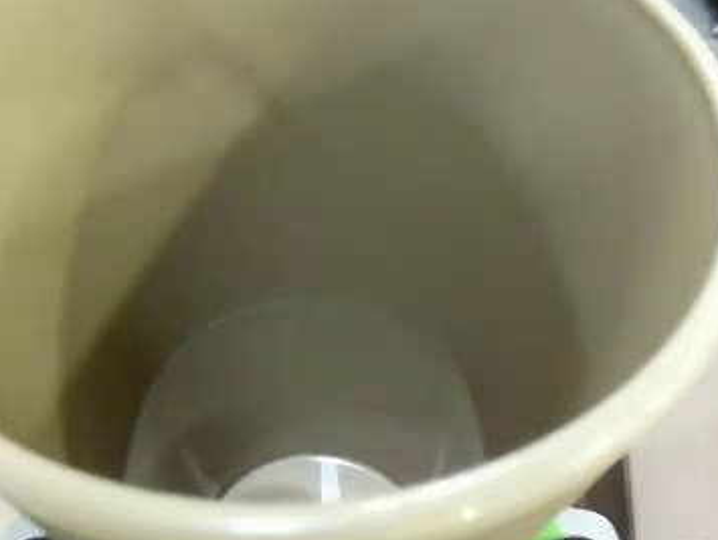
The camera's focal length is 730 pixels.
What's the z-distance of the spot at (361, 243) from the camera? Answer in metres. 0.141 metres
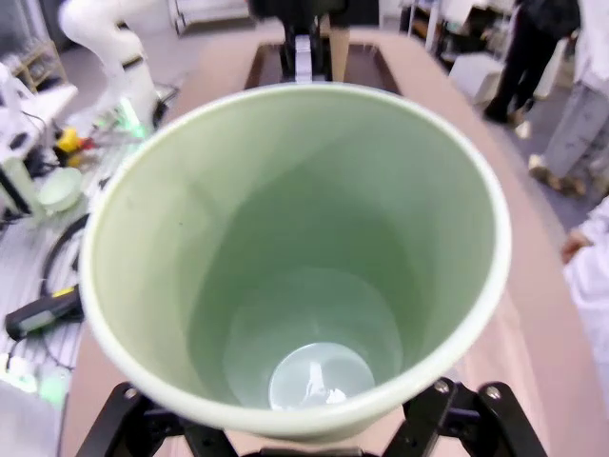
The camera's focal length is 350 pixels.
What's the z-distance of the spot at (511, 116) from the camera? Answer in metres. 2.110 metres
